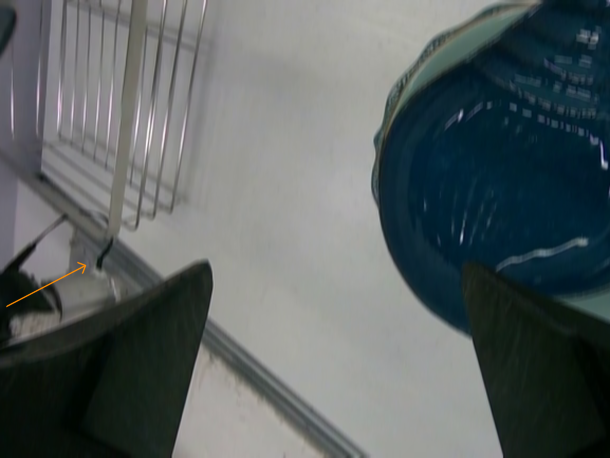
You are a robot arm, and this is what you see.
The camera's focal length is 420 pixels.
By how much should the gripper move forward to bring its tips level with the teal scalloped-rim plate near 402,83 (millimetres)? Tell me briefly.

Looks like 180mm.

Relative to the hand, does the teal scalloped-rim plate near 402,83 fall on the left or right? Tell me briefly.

Right.

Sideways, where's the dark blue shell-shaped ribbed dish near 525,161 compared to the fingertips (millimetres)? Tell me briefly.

110mm right or so.

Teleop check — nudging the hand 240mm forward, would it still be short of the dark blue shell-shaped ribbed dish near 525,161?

No.

